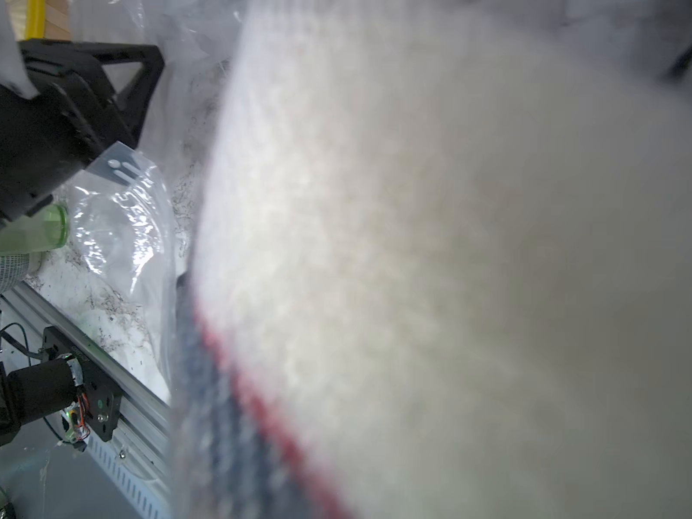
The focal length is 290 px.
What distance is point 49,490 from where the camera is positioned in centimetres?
41.8

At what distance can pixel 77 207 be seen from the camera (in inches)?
6.94

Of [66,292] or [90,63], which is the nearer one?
[90,63]

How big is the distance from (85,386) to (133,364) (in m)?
0.098

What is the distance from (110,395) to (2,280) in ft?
0.912

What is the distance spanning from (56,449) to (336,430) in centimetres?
58.8

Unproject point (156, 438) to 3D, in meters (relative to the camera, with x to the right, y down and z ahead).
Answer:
(-0.217, 0.191, 0.317)

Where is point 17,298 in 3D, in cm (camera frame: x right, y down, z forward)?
(-56.8, 6.2, 45.3)

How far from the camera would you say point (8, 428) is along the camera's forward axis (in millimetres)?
297

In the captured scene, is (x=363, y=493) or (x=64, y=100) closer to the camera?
(x=363, y=493)

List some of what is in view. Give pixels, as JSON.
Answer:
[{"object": "cloth", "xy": [453, 269]}, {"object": "green cup", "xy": [35, 233]}]

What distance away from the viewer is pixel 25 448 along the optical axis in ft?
1.480

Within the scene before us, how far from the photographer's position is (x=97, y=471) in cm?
36.3

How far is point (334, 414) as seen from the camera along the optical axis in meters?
0.092

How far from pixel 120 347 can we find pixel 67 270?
163 millimetres

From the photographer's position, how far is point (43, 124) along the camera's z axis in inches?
5.73

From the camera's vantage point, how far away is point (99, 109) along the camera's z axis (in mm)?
152

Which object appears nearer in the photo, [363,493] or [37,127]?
[363,493]
